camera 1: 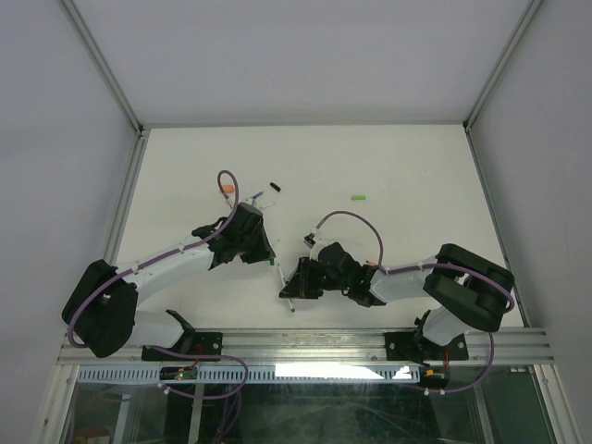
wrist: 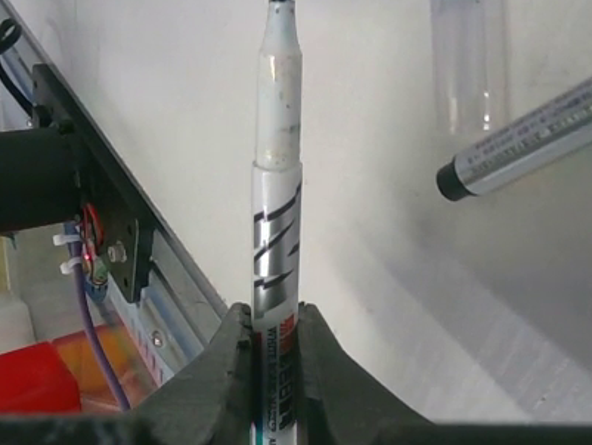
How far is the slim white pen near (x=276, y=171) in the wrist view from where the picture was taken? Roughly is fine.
approx. 108 mm
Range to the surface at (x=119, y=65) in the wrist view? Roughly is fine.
approx. 300 mm
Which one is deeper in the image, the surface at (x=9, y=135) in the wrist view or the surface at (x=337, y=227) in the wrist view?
the surface at (x=9, y=135) in the wrist view
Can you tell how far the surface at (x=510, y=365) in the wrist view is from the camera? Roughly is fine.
approx. 135 mm
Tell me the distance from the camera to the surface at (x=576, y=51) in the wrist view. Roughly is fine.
approx. 111 mm
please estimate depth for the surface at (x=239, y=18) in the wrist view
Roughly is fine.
approx. 201 mm
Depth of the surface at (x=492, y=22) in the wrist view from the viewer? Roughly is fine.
approx. 122 mm
